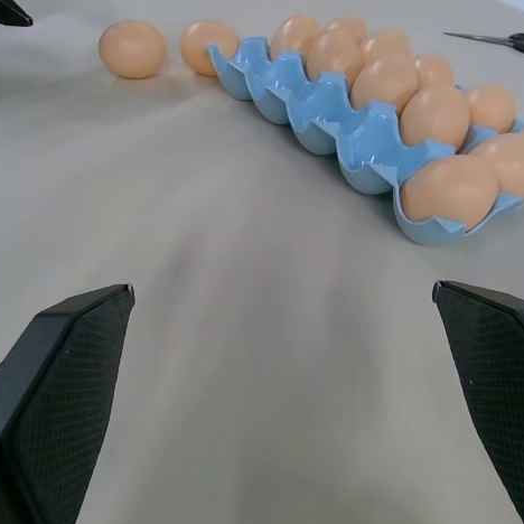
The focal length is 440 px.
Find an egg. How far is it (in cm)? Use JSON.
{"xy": [205, 33], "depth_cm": 34.0}
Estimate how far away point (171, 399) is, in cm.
16.5
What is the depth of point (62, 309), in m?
0.079
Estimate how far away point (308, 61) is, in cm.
32.5
